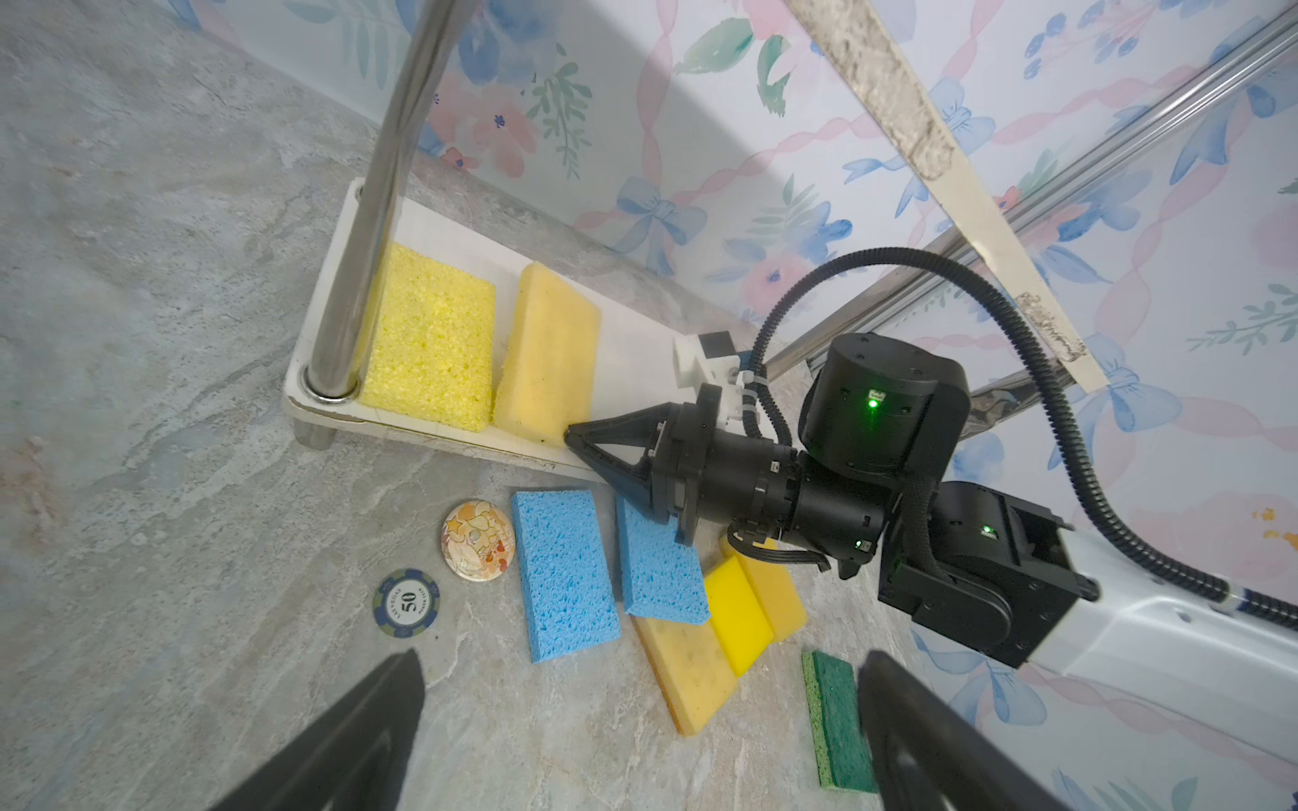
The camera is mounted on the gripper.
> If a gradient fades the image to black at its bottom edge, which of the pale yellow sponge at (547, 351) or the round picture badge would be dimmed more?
the round picture badge
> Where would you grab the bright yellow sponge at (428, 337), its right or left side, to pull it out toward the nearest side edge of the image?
left
